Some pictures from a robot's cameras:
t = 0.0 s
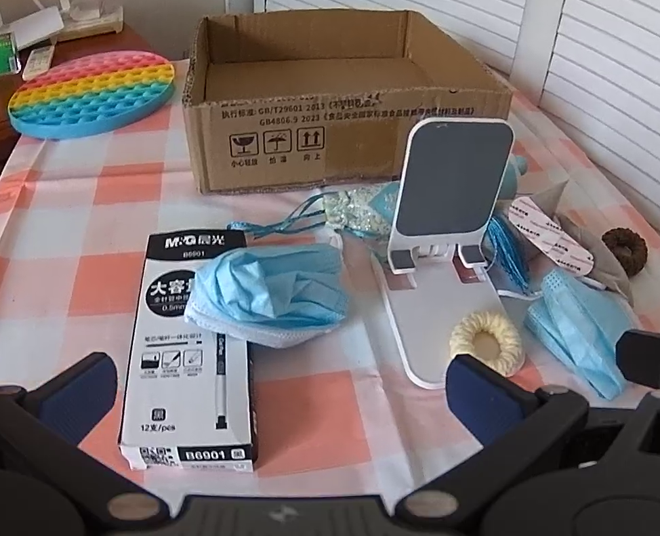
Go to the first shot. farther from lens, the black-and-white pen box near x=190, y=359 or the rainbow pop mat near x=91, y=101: the rainbow pop mat
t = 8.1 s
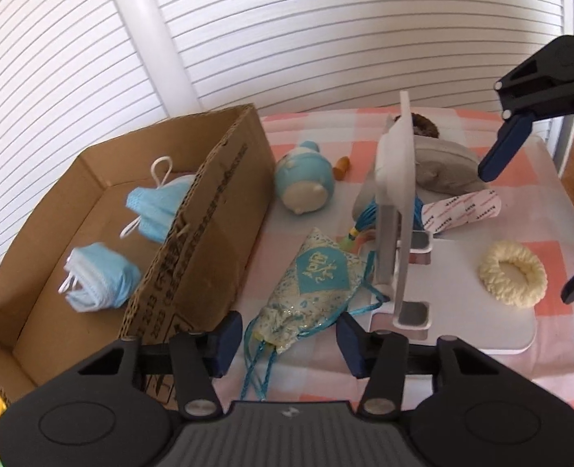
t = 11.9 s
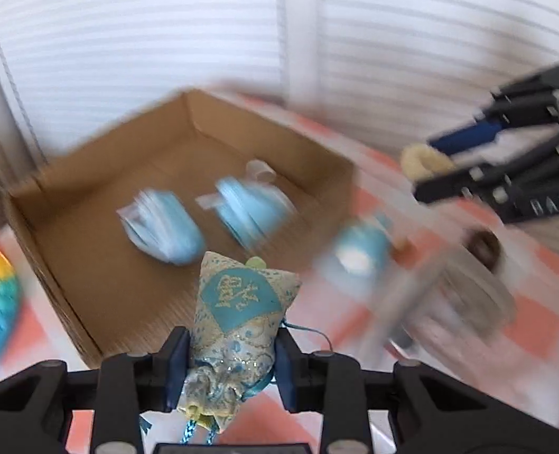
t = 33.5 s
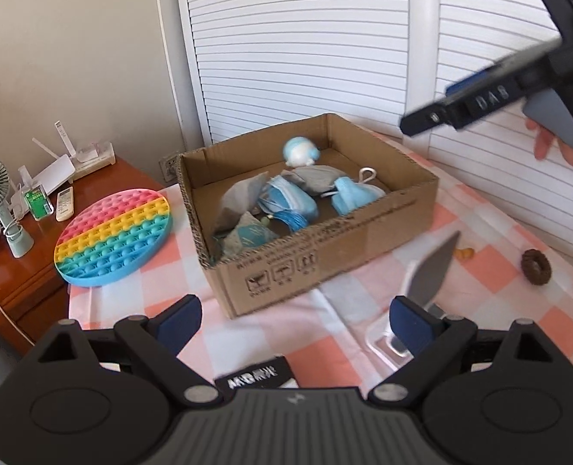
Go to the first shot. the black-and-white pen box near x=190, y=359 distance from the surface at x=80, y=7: 851 millimeters
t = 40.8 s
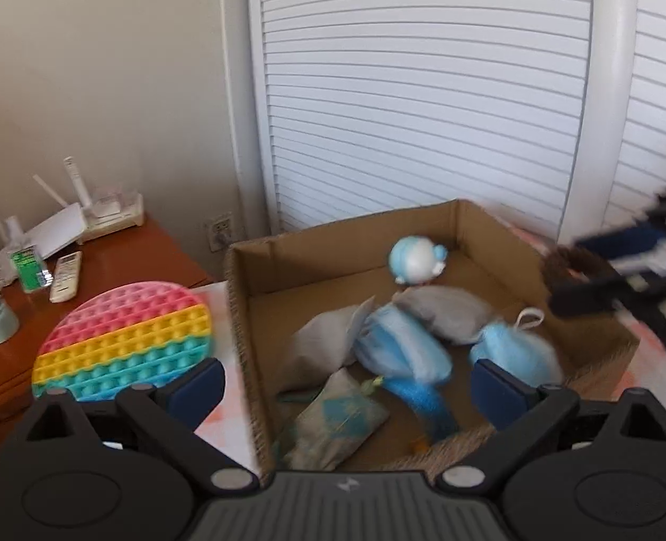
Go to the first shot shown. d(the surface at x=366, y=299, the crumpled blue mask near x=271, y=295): 84 millimeters
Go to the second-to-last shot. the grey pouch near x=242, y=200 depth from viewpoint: 355 millimeters
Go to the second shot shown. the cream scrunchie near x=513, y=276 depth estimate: 142 millimeters
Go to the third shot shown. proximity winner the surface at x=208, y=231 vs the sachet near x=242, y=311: the sachet near x=242, y=311
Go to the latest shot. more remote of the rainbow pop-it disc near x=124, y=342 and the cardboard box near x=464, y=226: the cardboard box
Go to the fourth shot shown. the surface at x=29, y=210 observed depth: 603 millimeters
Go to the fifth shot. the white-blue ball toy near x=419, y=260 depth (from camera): 355 millimeters
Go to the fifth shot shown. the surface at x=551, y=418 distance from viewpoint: 74 millimeters
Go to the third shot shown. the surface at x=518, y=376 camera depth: 262 millimeters
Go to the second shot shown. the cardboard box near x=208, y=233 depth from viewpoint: 161 millimeters
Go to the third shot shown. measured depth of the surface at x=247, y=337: 130 millimeters
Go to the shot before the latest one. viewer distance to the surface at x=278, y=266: 281 millimeters
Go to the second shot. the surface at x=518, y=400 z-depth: 46 millimeters
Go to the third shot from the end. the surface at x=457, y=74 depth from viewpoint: 426 millimeters
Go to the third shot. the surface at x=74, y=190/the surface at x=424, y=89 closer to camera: the surface at x=74, y=190
